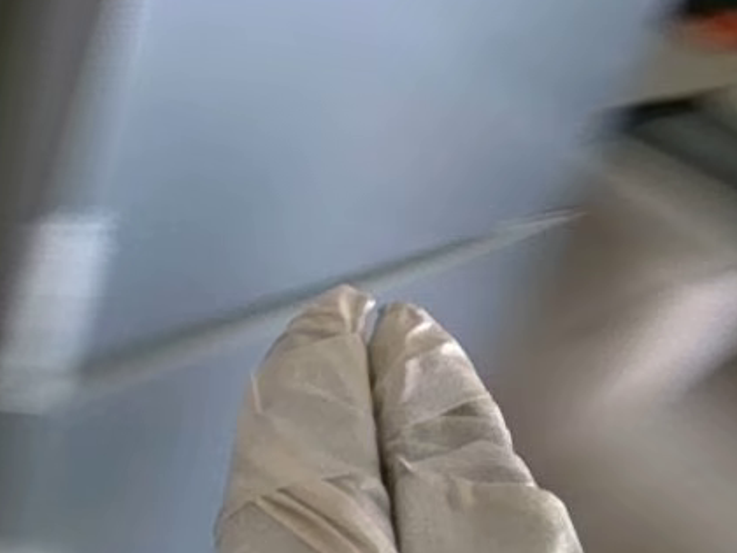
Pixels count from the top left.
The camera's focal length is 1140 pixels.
(1) depth of the surface at 65,255
[A] 1.062 metres
[B] 0.540 metres
[C] 0.757 metres
Solution: [B]
(2) What's the depth to the surface at 169,153?
[A] 0.345 metres
[B] 0.545 metres
Solution: [B]
(3) Is it more than 0.98 metres from the camera to the surface at 251,2?
[A] No
[B] Yes
Solution: [A]
(4) I'd like to know the distance between the surface at 60,264 and the surface at 88,290.
[A] 0.005 metres
[B] 0.011 metres
[C] 0.024 metres
Solution: [C]
(5) From where this photo was taken, how far away is the surface at 88,290?
[A] 0.560 metres
[B] 0.267 metres
Solution: [A]
(6) I need the actual distance from the surface at 169,153 to the surface at 271,11, not the on-screen one.
[A] 0.041 metres
[B] 0.079 metres
Solution: [B]
(7) How far back from the lens is the surface at 271,11?
[A] 0.538 metres
[B] 1.122 metres
Solution: [A]
(8) Say the depth of the surface at 60,264.
[A] 0.541 metres
[B] 1.754 metres
[C] 3.158 metres
[D] 0.974 metres
Solution: [A]
